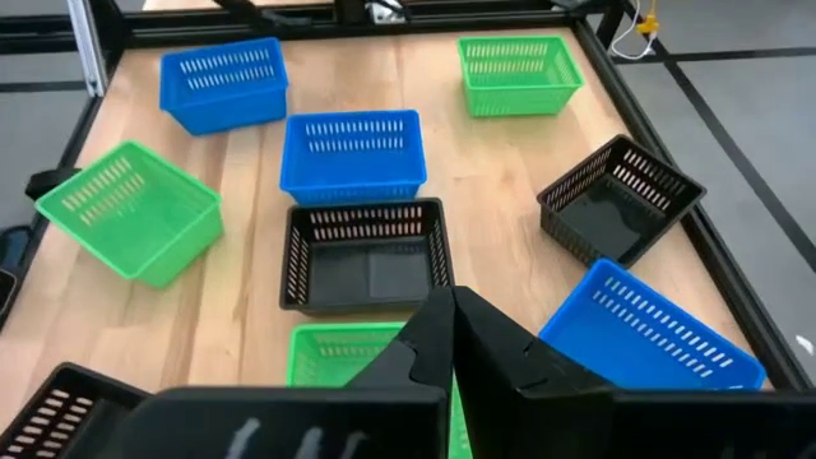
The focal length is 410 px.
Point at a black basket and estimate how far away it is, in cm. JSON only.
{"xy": [619, 199], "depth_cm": 47.6}
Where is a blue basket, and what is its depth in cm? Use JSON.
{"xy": [225, 82], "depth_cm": 57.6}
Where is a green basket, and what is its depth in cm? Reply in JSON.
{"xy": [137, 211], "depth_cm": 46.5}
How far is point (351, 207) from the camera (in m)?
0.409
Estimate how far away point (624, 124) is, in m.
0.547
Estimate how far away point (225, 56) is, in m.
0.554
